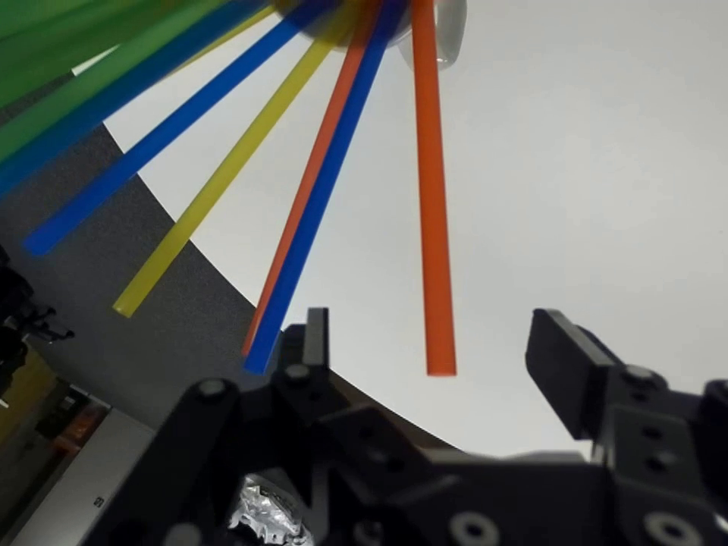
- Is the spot at (539, 326) nearer to the camera than the blue straw at (324, 186), or the other way round?
[a] the blue straw at (324, 186) [b] the spot at (539, 326)
- b
- Is the orange straw at (431, 189) nearer to the camera than the spot at (617, 247), or the other way round?
[a] the orange straw at (431, 189) [b] the spot at (617, 247)
- a
- Is the spot at (70, 224) nearer to the camera than the spot at (643, 152), or the other way round?
[a] the spot at (70, 224) [b] the spot at (643, 152)
- a
- Is the spot at (712, 62) nearer to the camera than the spot at (121, 368), or the other way round?
[a] the spot at (712, 62) [b] the spot at (121, 368)
- a
- what is distance between the orange straw at (431, 189) and the spot at (121, 368)
[a] 290.1 inches [b] 193.5 inches
- b
